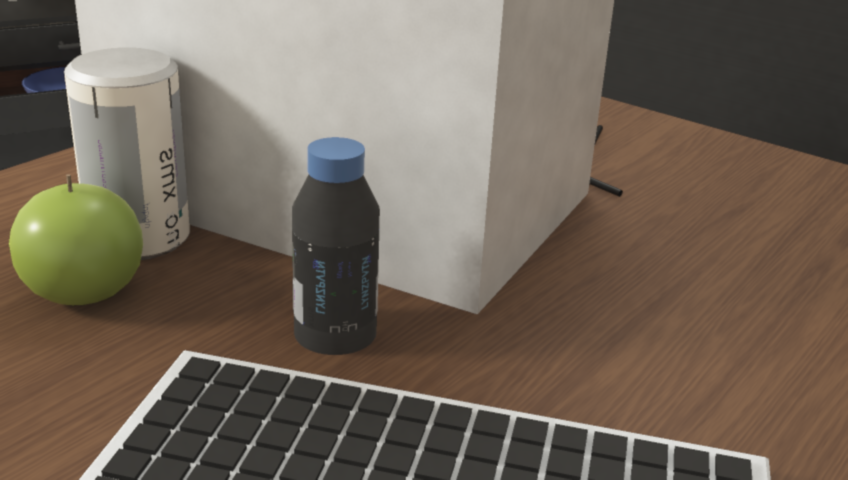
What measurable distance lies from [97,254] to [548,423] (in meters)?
0.27

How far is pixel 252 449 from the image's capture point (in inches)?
17.97

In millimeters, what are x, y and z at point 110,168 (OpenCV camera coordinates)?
(-189, -43, 602)

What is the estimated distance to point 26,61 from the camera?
2032mm

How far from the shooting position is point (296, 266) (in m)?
0.54

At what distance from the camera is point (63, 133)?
2.04 meters

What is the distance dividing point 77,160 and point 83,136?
24 millimetres

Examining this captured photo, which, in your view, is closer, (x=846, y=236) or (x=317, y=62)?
(x=317, y=62)

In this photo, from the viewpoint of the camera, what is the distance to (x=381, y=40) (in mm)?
553

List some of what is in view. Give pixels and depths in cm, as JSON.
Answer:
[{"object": "can", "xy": [132, 137], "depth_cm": 59.4}]

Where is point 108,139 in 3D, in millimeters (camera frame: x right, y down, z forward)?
(-188, -60, 593)

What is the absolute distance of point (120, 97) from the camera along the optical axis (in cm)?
58.1

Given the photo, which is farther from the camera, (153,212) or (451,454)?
(153,212)

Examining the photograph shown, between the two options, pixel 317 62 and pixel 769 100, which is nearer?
pixel 317 62

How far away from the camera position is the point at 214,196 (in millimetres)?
662

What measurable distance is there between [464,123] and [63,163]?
14.42 inches

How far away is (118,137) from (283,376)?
7.52 inches

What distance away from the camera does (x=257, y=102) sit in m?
0.61
